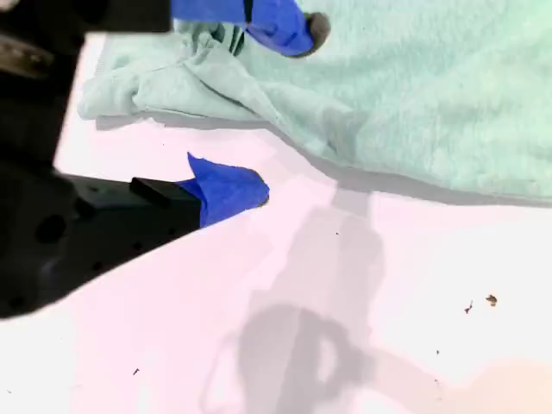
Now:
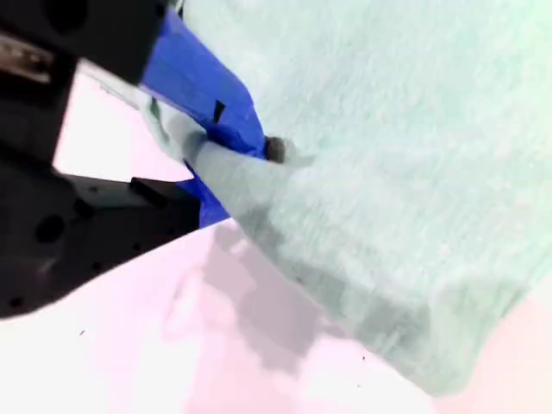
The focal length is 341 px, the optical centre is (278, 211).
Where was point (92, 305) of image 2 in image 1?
[136, 354]
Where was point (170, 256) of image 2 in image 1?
[219, 295]
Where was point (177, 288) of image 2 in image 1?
[229, 325]
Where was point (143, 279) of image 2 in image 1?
[191, 321]
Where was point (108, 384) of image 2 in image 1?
out of view
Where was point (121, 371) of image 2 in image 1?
out of view
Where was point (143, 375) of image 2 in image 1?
out of view
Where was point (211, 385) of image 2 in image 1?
out of view
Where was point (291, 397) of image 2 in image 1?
out of view
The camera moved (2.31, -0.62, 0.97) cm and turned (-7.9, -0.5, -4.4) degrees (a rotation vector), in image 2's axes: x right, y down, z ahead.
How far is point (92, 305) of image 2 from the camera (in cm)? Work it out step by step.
Same point in image 1: (136, 354)
Lens distortion: small
With the camera's turn undone = (136, 354) rotated by (7.9, 0.5, 4.4) degrees = (137, 291)
Parallax in x = 137 - 92 = 45 px
Pixels from centre = 137 - 278 = -141 px
Depth = (focal length · move right - pixels from centre · move ahead) / parallax = (341 · 2.31 - (-141) · 0.97) / 45 = (787.71 - (-136.77)) / 45 = 924.48 / 45 = 20.5 cm
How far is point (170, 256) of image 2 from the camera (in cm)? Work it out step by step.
Same point in image 1: (219, 295)
Lens distortion: small
With the camera's turn undone = (219, 295) rotated by (7.9, 0.5, 4.4) degrees = (219, 242)
Parallax in x = 219 - 170 = 49 px
Pixels from centre = 219 - 278 = -59 px
Depth = (focal length · move right - pixels from centre · move ahead) / parallax = (341 · 2.31 - (-59) · 0.97) / 49 = (787.71 - (-57.23)) / 49 = 844.94 / 49 = 17.2 cm
